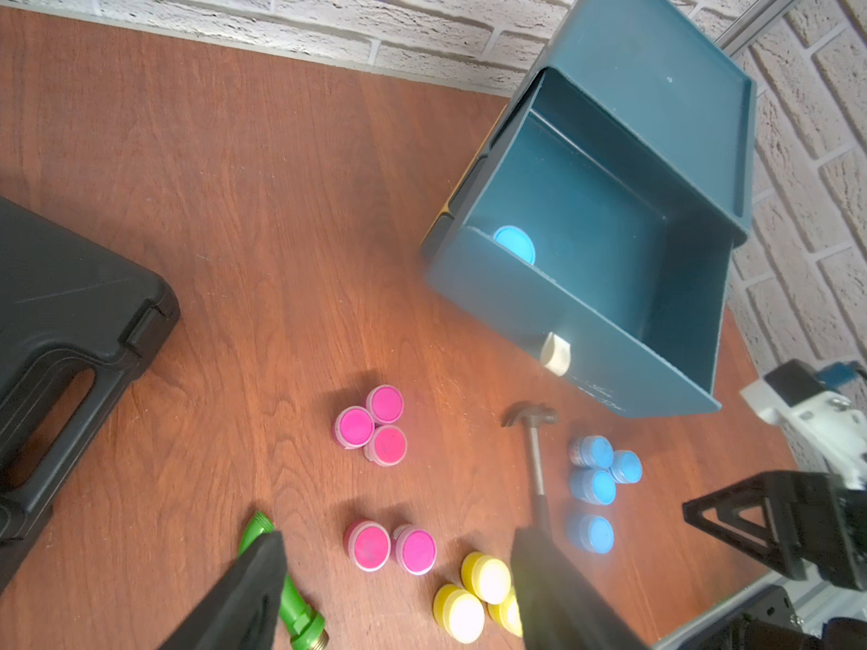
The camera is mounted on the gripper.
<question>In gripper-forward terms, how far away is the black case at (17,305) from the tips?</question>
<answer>6.2 inches</answer>
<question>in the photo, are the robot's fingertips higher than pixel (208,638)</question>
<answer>yes</answer>
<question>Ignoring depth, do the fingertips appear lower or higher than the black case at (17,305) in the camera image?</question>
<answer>lower</answer>
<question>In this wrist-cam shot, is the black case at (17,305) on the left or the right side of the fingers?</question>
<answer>left</answer>
